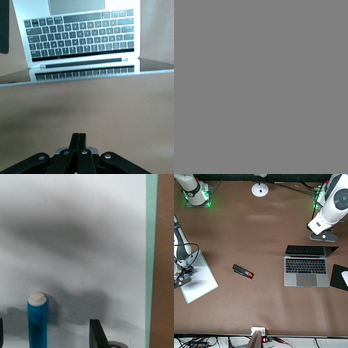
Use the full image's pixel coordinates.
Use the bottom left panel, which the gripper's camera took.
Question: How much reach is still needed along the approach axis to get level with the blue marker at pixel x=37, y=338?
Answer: 0.6 cm.

